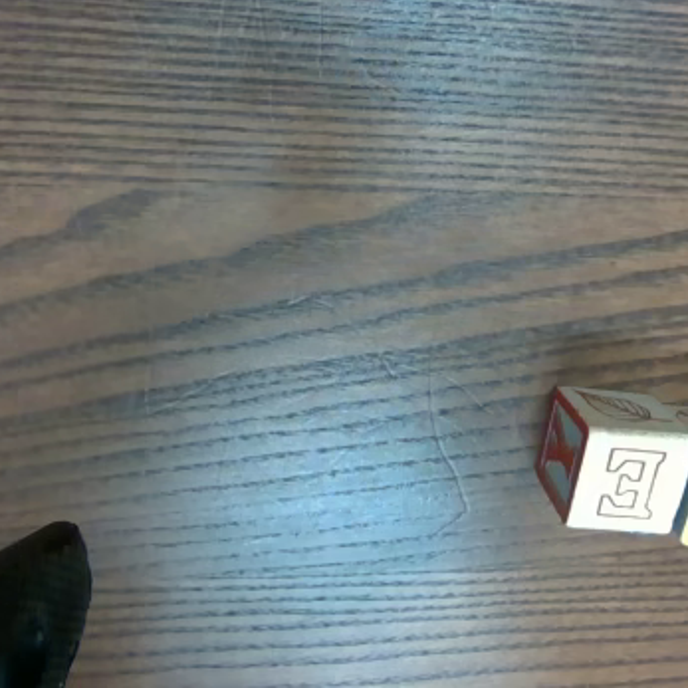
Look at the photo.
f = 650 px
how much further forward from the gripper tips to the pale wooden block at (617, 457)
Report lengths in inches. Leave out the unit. 2.6
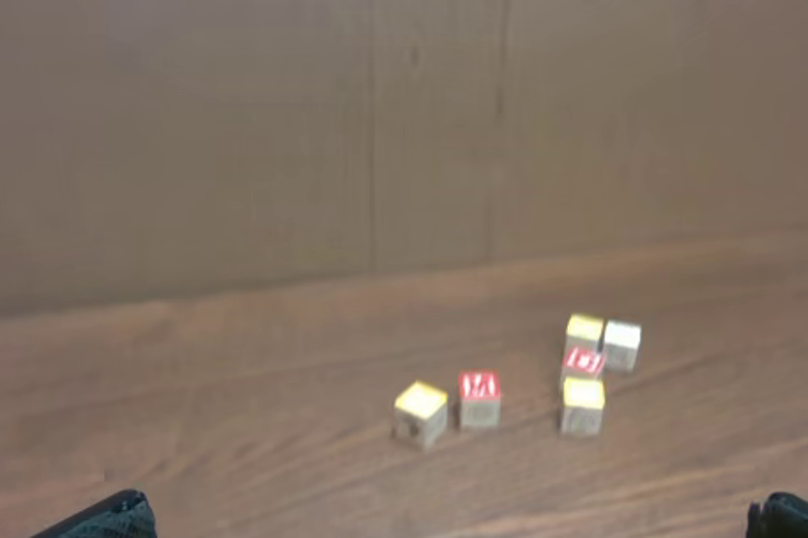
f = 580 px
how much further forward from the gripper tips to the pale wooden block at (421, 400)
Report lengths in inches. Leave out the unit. 11.5
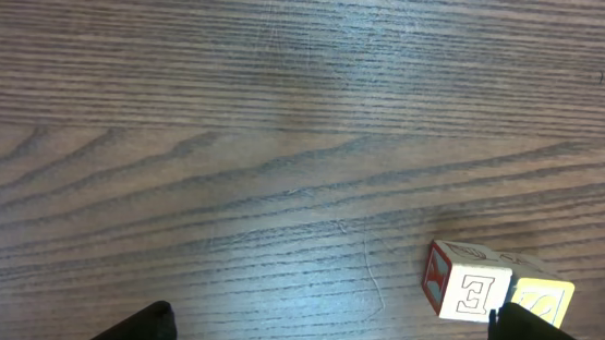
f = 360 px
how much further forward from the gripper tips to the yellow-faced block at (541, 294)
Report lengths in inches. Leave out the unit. 2.4
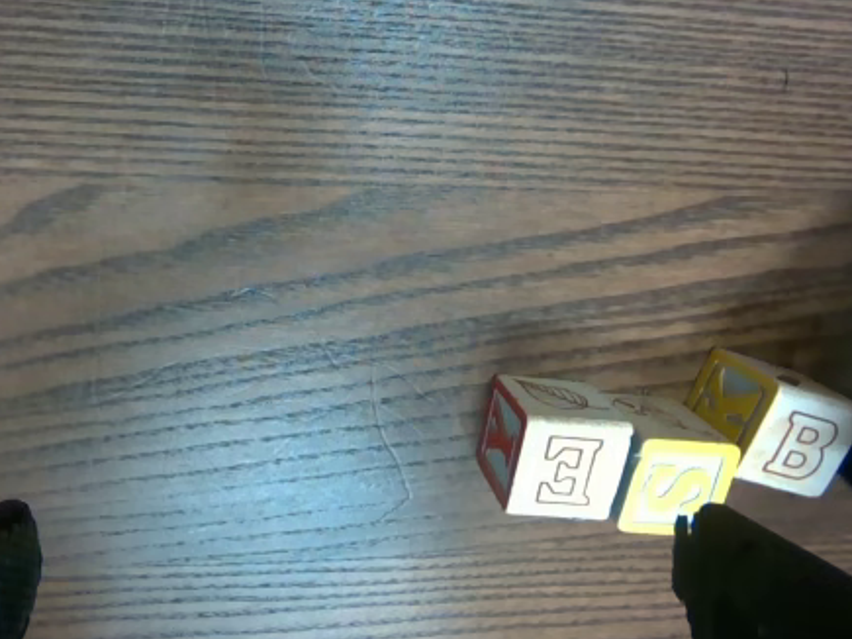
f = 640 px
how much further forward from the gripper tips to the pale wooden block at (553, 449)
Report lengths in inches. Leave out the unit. 2.5
